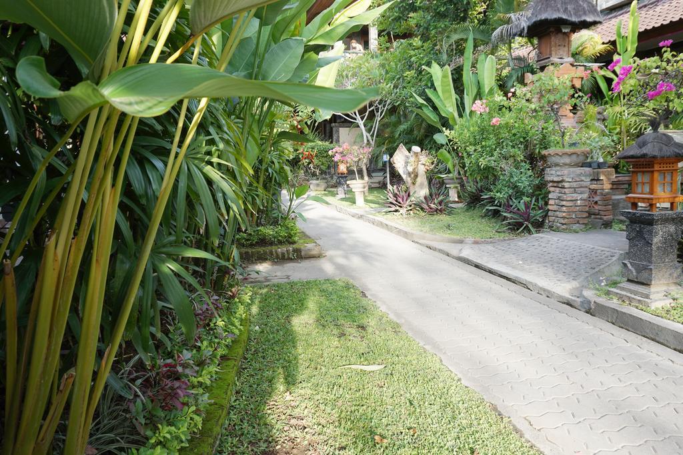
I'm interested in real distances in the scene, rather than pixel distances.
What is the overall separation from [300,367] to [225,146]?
1.57 m

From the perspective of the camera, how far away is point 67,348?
2.00 m

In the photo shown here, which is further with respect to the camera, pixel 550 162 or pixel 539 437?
pixel 550 162

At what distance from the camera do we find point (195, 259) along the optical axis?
3631mm

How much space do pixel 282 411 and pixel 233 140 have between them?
1613mm

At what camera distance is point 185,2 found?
1.61 m

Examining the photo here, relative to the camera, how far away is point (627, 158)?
14.5ft

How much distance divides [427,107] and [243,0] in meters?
11.5

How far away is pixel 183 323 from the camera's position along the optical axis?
1644 millimetres

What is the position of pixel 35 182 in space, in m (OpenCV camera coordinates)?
(-0.76, -0.11, 1.14)

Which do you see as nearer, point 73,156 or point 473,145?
point 73,156

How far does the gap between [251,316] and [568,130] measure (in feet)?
23.3

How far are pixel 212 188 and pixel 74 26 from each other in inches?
81.0

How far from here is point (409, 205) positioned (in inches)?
405

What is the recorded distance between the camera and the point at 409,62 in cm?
1330

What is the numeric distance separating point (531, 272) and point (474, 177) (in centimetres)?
470

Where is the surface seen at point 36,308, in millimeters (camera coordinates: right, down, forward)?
(-818, 216, 1235)

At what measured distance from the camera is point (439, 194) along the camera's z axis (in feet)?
34.6

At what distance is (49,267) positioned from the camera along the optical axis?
1.14 m

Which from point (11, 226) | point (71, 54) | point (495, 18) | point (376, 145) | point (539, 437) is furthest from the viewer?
point (376, 145)

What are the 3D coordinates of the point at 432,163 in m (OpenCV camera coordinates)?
(2.33, -1.64, 11.78)

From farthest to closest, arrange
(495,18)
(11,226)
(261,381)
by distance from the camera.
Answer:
(495,18)
(261,381)
(11,226)

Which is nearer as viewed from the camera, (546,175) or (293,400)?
(293,400)
